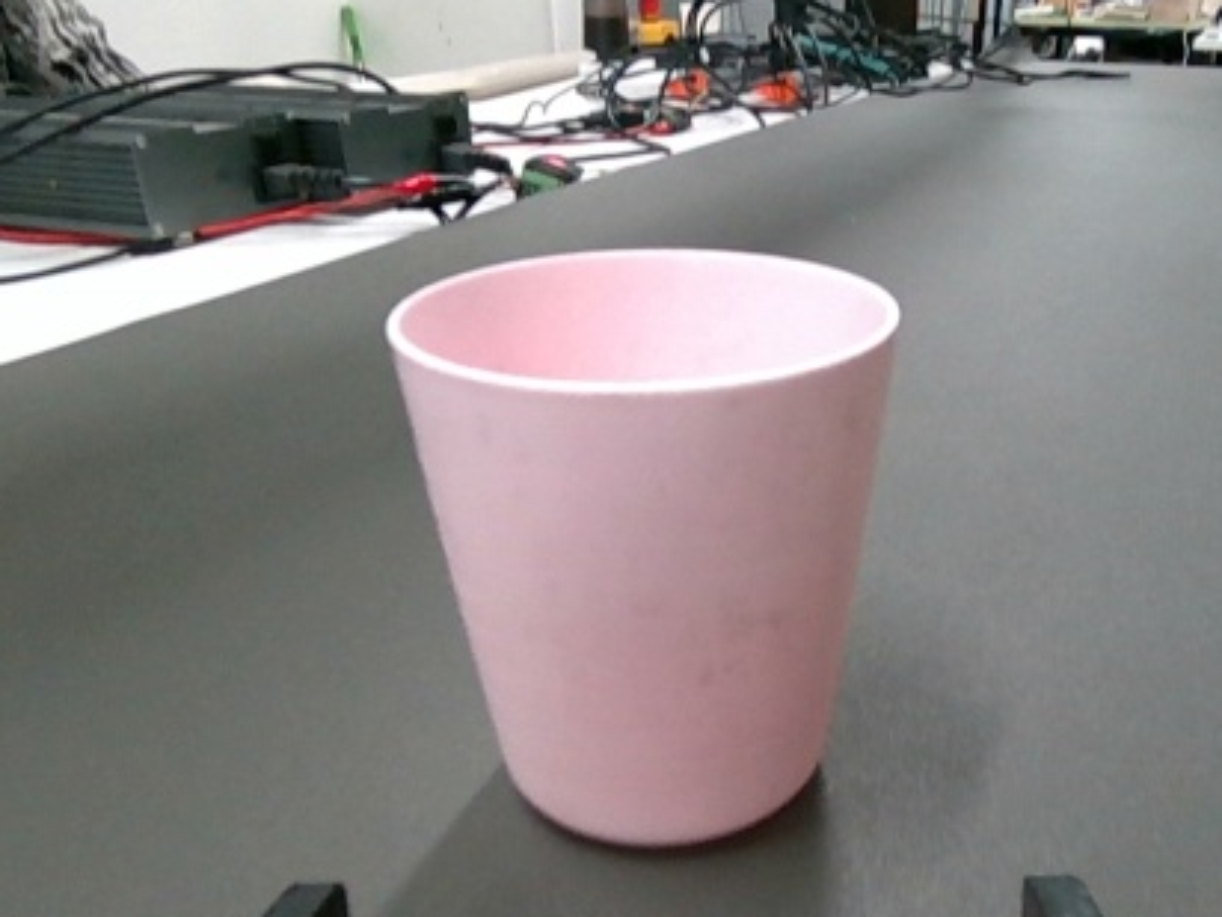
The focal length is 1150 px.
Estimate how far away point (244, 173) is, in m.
0.651
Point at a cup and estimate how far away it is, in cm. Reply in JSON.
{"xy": [651, 544], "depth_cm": 15.2}
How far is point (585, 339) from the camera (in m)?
0.203
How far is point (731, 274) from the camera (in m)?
0.203
